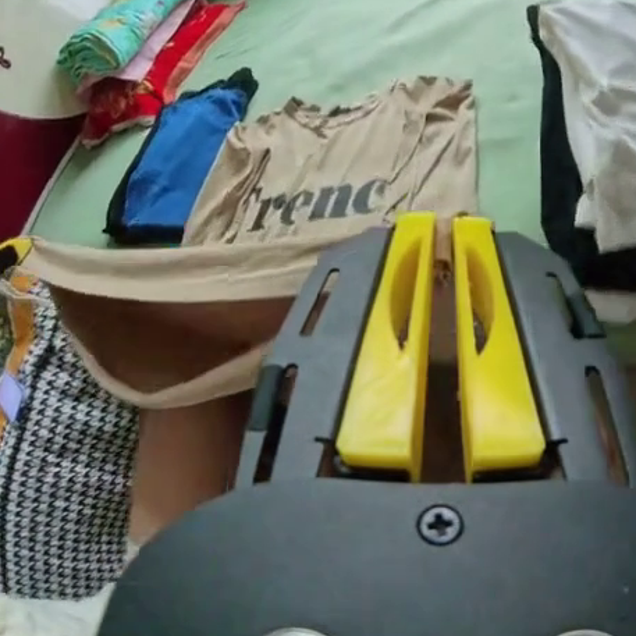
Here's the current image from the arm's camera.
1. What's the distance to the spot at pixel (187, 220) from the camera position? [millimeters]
around 653 millimeters
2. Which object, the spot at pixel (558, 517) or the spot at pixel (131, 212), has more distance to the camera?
the spot at pixel (131, 212)
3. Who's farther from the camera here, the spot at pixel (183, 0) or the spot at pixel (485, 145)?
the spot at pixel (183, 0)
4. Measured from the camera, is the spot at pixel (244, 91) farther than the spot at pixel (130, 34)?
nope
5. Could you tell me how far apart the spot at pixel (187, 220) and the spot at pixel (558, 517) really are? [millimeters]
around 686 millimeters
